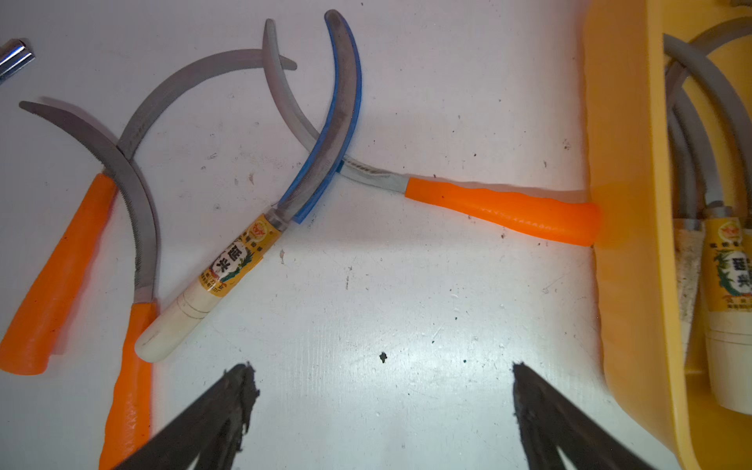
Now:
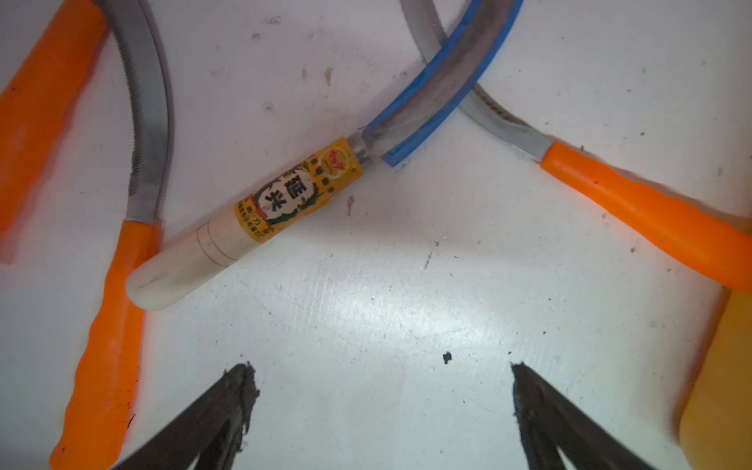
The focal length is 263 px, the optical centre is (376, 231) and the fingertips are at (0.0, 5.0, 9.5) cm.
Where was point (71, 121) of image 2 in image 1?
[98, 248]
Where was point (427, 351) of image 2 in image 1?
[366, 355]
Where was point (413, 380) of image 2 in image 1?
[360, 383]
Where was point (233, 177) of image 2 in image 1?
[200, 257]
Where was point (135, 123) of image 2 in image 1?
[135, 239]
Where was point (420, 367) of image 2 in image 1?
[364, 370]
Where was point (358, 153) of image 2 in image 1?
[271, 221]
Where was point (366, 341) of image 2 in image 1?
[316, 357]
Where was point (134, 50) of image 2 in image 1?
[132, 197]
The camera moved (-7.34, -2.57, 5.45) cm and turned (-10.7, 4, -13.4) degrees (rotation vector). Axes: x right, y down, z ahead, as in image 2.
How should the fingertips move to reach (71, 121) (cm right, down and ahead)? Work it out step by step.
Match in image 1: (98, 248)
Lens distortion: small
Corrected for the turn = (98, 248) rotated by (10.7, -4, 13.4) degrees = (57, 123)
Parallax in x = 57 − 71 = -14 px
Pixels from centre = 57 − 376 = -319 px
Depth = (focal length × move right − pixels from centre × move ahead) ÷ parallax = (263 × (-7.34) − (-319) × 5.45) ÷ (-14) = (-1930.42 − (-1738.55)) ÷ (-14) = -191.87 ÷ (-14) = 13.7 cm
Right of the camera ≈ -15.9 cm
Down from the camera ≈ -5.3 cm
From the fingertips = (right, down, depth) − fingertips = (-15.9, -5.3, 13.7) − (0.0, 5.0, 9.5) = (-15.9, -10.3, 4.2) cm
Would closing now pinch that exact spot? no
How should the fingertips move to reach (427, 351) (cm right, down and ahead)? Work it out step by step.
Match in image 1: (366, 355)
Lens distortion: small
Corrected for the turn = (366, 355) rotated by (10.7, -4, 13.4) degrees = (327, 293)
Parallax in x = 327 − 427 = -100 px
Pixels from centre = 327 − 376 = -49 px
Depth = (focal length × move right − pixels from centre × move ahead) ÷ parallax = (263 × (-7.34) − (-49) × 5.45) ÷ (-100) = (-1930.42 − (-267.05)) ÷ (-100) = -1663.37 ÷ (-100) = 16.6 cm
Right of the camera ≈ 3.3 cm
Down from the camera ≈ 7.1 cm
From the fingertips = (right, down, depth) − fingertips = (3.3, 7.1, 16.6) − (0.0, 5.0, 9.5) = (3.3, 2.1, 7.1) cm
Would closing now pinch that exact spot? no
